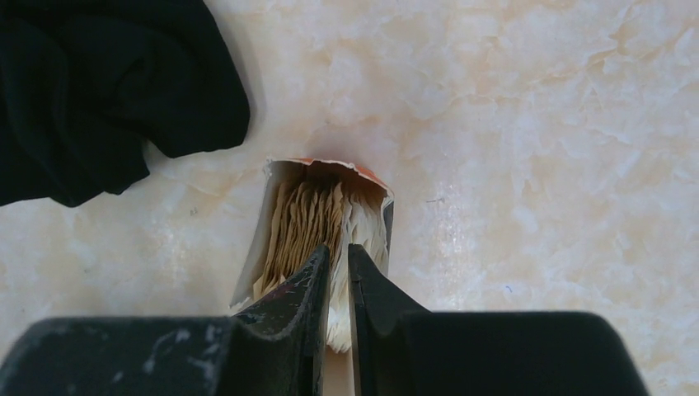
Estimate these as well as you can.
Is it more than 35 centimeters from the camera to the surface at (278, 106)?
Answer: no
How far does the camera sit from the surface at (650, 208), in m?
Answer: 0.277 meters
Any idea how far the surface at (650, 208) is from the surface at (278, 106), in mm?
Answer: 300 millimeters
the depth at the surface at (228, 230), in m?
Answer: 0.279 meters
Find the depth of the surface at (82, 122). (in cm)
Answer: 21.1 centimeters
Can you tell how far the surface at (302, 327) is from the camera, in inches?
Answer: 2.8 inches
